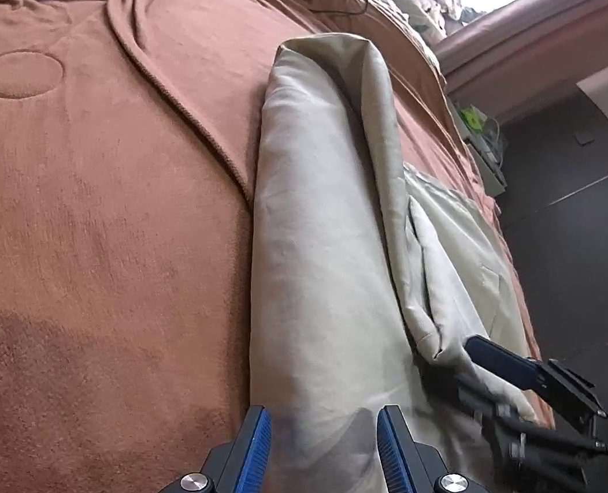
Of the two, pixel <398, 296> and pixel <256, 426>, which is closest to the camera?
Pixel <256, 426>.
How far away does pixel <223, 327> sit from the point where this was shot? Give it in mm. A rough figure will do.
153 millimetres.
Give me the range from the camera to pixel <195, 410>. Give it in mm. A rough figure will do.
124 millimetres.
